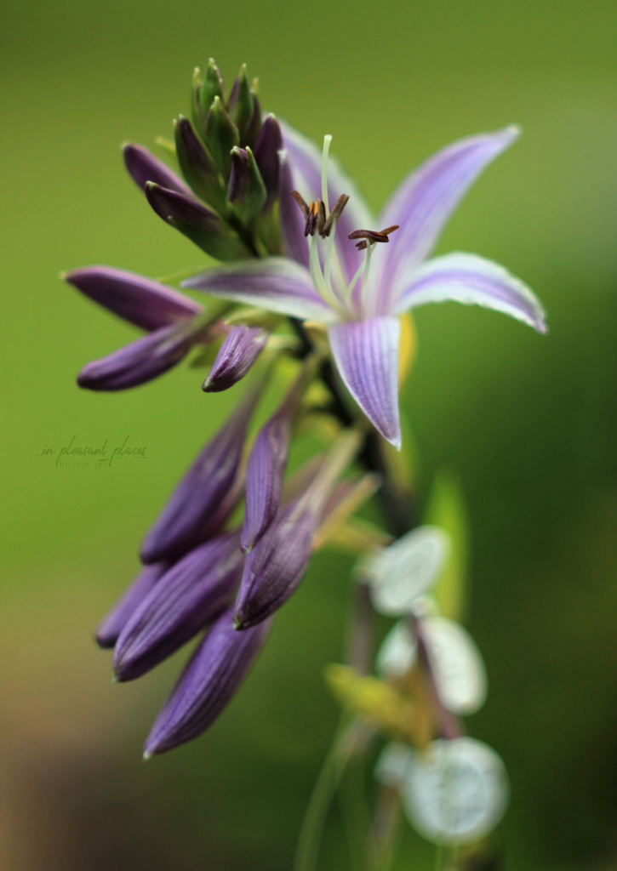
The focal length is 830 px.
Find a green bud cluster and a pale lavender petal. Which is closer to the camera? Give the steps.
Green bud cluster: pixel (231, 159), depth ≈ 10.2 cm
Pale lavender petal: pixel (432, 204), depth ≈ 12.6 cm
Compare the depths: 10.2 < 12.6
Closer to the camera: green bud cluster
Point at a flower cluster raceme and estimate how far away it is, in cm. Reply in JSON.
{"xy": [257, 332], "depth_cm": 11.1}
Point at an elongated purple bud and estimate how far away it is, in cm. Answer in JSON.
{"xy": [289, 543], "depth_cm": 10.7}
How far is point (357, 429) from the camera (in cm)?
13.3
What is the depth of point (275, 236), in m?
0.12
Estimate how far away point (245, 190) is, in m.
0.11
